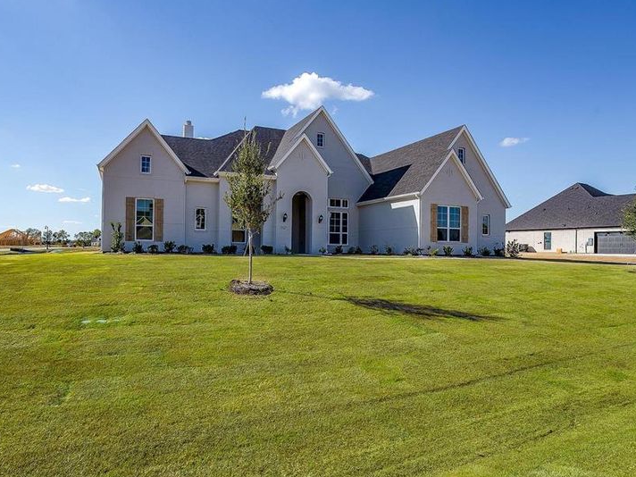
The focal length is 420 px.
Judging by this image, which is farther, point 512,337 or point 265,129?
point 265,129

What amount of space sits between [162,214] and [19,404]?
59.2 ft

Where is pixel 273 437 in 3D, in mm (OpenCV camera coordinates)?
(-534, 2374, 4949)

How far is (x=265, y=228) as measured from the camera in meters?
24.1

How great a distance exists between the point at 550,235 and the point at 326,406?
49212mm

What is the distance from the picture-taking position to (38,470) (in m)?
4.08

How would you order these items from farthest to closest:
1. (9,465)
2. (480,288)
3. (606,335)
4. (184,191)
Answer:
(184,191), (480,288), (606,335), (9,465)

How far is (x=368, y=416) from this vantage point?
219 inches

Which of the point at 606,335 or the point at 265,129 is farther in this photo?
the point at 265,129

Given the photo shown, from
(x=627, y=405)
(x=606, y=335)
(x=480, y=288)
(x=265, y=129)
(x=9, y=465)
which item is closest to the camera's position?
(x=9, y=465)

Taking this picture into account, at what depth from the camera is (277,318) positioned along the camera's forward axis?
8723 mm

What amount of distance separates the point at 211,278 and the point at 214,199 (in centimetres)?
1272

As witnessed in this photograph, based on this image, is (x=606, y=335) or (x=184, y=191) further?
(x=184, y=191)

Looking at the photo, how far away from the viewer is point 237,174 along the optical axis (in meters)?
12.1

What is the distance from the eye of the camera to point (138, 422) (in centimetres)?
492

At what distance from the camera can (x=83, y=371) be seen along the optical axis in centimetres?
594

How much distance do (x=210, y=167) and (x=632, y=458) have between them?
22.6 metres

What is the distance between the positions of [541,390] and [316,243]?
18.6 m

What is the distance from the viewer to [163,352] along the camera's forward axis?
675 centimetres

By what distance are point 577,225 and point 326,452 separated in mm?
48136

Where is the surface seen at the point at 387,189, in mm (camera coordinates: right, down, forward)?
(4323, -3073, 27021)

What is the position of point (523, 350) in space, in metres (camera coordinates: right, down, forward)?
(3.93, 2.15, 8.28)

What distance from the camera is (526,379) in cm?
709
